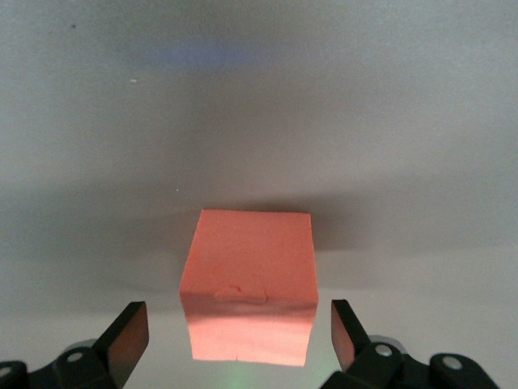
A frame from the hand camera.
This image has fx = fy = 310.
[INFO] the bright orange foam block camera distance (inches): 5.3
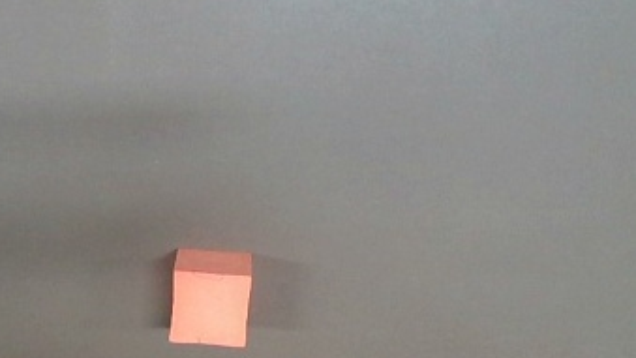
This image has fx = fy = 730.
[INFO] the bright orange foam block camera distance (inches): 22.6
